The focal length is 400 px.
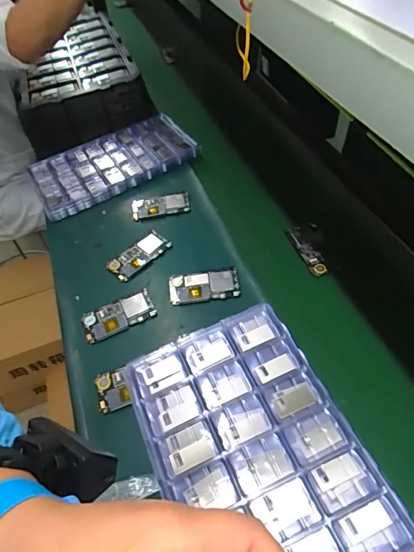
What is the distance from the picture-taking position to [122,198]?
822mm

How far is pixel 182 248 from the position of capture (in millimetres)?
742

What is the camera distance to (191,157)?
2.769 ft

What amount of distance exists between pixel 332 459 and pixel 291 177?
3.298 feet

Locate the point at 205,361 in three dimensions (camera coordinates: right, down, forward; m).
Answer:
(-0.002, 0.103, 0.477)

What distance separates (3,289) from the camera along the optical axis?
1061mm

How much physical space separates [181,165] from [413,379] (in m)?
0.600

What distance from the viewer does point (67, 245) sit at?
770 millimetres

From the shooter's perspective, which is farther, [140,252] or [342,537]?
[140,252]

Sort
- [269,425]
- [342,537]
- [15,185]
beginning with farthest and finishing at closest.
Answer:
1. [15,185]
2. [269,425]
3. [342,537]

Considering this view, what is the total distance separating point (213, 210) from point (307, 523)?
0.544 meters

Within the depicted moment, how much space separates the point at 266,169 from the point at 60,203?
28.25 inches

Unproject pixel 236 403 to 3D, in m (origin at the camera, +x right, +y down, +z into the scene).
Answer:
(0.033, 0.141, 0.442)

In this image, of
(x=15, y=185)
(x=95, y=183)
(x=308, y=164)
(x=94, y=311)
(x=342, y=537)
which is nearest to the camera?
(x=342, y=537)

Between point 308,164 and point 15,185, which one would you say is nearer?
point 15,185

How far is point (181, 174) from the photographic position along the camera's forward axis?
840 mm

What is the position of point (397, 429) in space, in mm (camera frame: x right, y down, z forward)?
(295, 238, 615)

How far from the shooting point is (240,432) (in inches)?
16.75

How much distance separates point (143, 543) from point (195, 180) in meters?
0.712

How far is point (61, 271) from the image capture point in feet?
2.414

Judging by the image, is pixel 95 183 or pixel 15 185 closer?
pixel 95 183

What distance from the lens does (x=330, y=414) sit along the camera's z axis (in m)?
0.424

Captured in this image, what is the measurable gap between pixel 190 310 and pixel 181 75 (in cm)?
75.0
